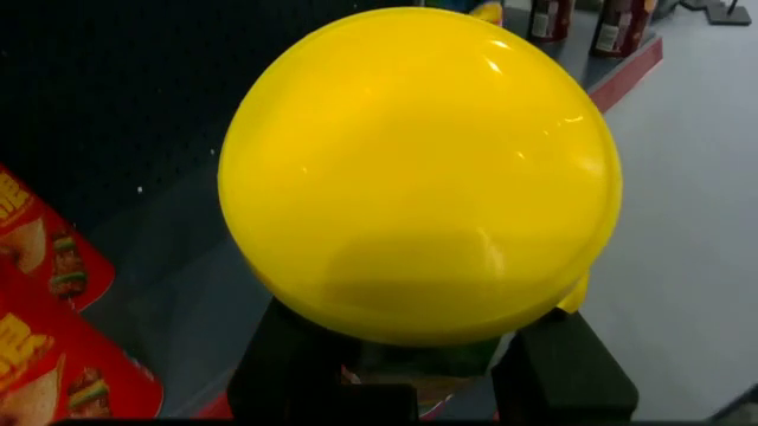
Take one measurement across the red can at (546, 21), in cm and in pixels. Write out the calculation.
True size ~ 6.1 cm
Endpoints: (530, 21), (570, 21)
Apparent size = 570 - 530 = 40 px
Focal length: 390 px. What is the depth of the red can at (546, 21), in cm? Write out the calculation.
Depth = focal length * true size / apparent size = 390 * 6.1 / 40 = 59.5 cm
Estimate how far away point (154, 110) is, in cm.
45.2
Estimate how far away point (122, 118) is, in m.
0.435
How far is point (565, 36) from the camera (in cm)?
63.2
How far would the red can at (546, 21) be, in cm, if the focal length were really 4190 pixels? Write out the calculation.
Depth = focal length * true size / apparent size = 4190 * 6.1 / 40 = 639.0 cm
